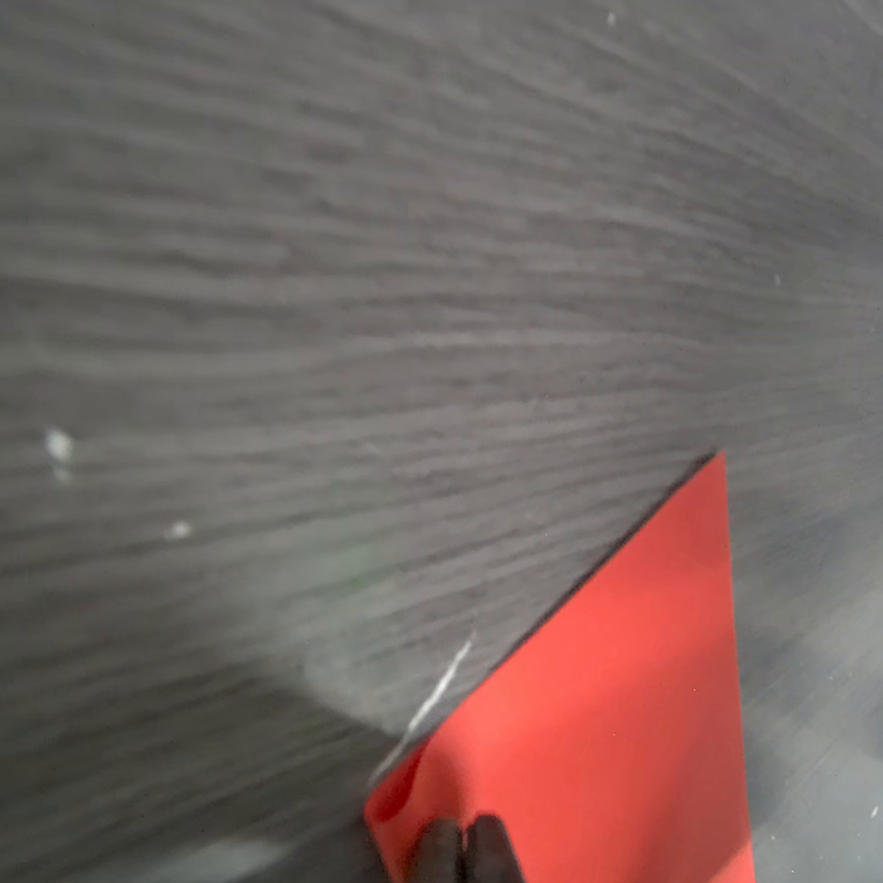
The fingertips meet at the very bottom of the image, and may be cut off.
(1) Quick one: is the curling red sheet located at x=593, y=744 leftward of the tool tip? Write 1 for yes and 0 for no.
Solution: 0
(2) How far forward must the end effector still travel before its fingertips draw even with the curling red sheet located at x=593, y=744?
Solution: 2.5 centimeters
